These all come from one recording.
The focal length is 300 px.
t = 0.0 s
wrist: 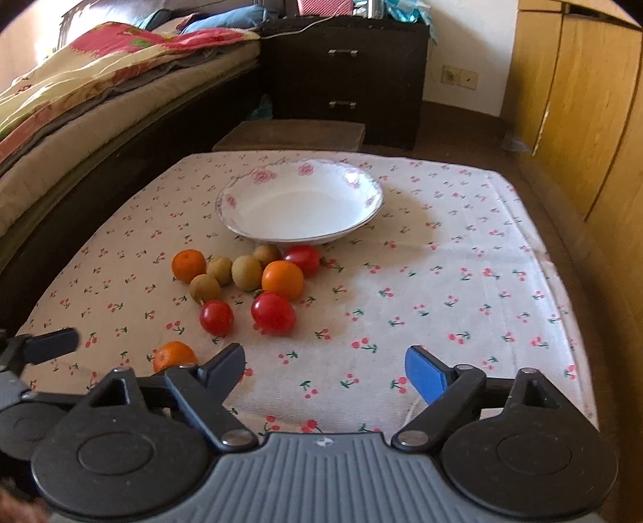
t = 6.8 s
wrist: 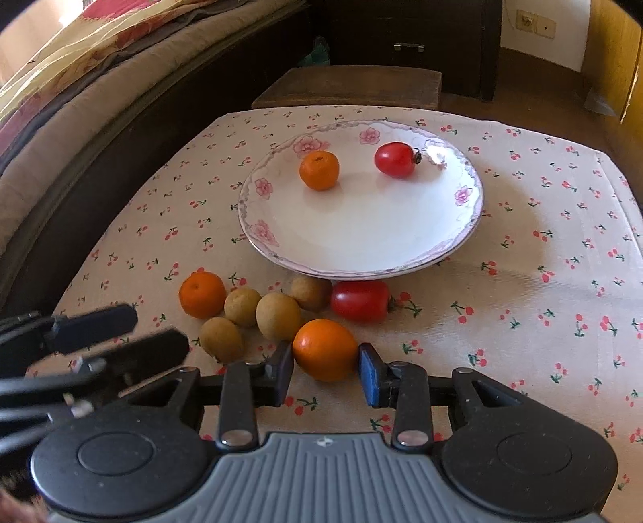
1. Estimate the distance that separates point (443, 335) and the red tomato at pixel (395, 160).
approx 14.6 cm
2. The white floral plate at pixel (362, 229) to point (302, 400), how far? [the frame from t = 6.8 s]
12.8 cm
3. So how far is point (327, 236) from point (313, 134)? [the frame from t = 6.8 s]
About 11.5 cm.
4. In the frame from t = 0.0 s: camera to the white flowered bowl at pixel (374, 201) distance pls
The depth is 31.5 cm.
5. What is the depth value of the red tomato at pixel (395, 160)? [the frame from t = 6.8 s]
23.0 cm or so.
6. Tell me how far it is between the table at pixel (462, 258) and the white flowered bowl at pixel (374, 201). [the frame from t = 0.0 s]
Best guess: 11.2 cm.
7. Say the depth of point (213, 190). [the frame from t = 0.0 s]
Somewhere near 39.7 cm.
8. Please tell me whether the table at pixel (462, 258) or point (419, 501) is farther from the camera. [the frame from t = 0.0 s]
The table at pixel (462, 258) sits farther back.
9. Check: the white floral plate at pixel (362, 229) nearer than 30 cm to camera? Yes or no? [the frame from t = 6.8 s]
yes
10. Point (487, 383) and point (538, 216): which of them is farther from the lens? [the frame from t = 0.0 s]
Point (538, 216), by depth.
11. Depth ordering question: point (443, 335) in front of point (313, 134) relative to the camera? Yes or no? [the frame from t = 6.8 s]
yes
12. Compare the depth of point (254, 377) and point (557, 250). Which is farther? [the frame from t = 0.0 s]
The more distant is point (557, 250).
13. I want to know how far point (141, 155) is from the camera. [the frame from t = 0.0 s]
Around 42.9 cm.
